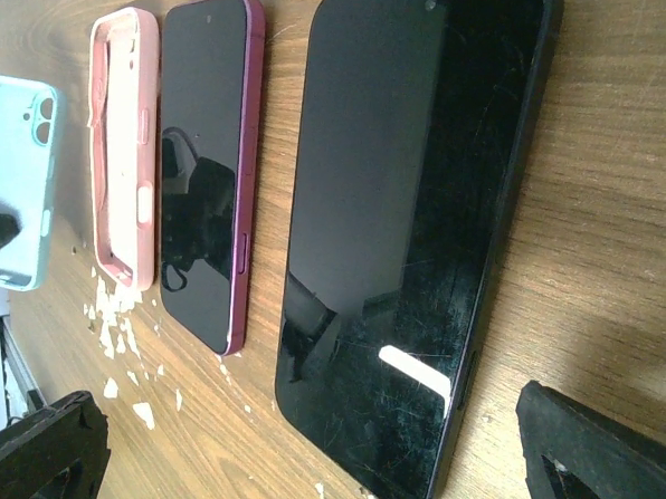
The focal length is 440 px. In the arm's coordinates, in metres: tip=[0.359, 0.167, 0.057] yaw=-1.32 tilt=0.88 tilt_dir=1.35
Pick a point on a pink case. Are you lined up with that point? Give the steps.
Pink case: at (125, 36)
Spot straight below the gripper: (409, 373)
Error right in the image: about -0.188 m
Error up in the image: about 0.146 m
Image right, in the arm's axes = (cos(yaw), sin(yaw)) = (cos(-1.32), sin(-1.32)) = (0.248, -0.969)
Image up, in the arm's axes = (-sin(yaw), cos(yaw)) = (0.969, 0.248)
Move = error right * image right + error up * image up = -0.188 * (0.248, -0.969) + 0.146 * (0.969, 0.248) = (0.095, 0.218) m
Goal = tip + move = (0.359, 0.167) + (0.095, 0.218) = (0.454, 0.385) m
Length of the move = sqrt(0.095^2 + 0.218^2) = 0.238 m
Lined up (within 0.02 m)? 0.238 >= 0.02, so no
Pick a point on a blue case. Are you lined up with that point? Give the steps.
Blue case: at (7, 147)
Spot straight below the gripper: (409, 373)
Error right in the image: about -0.323 m
Error up in the image: about 0.098 m
Image right, in the arm's axes = (cos(yaw), sin(yaw)) = (cos(-1.32), sin(-1.32)) = (0.248, -0.969)
Image up, in the arm's axes = (-sin(yaw), cos(yaw)) = (0.969, 0.248)
Move = error right * image right + error up * image up = -0.323 * (0.248, -0.969) + 0.098 * (0.969, 0.248) = (0.015, 0.337) m
Goal = tip + move = (0.359, 0.167) + (0.015, 0.337) = (0.374, 0.504) m
Length of the move = sqrt(0.015^2 + 0.337^2) = 0.337 m
Lined up (within 0.02 m)? 0.337 >= 0.02, so no
